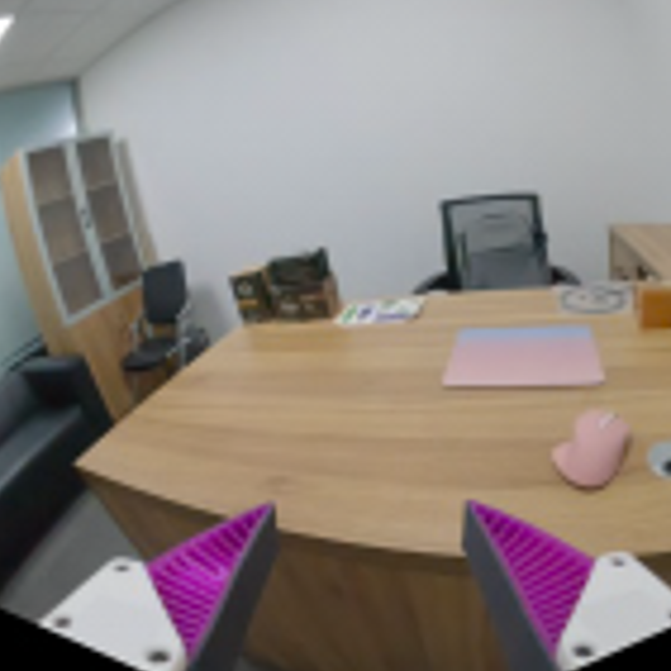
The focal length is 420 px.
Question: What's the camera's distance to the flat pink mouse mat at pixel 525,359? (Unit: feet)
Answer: 2.1 feet

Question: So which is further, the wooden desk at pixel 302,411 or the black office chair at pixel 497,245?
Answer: the black office chair

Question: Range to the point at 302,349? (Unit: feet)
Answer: 3.0 feet

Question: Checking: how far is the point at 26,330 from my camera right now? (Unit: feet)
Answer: 7.7 feet

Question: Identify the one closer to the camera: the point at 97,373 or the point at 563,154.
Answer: the point at 563,154

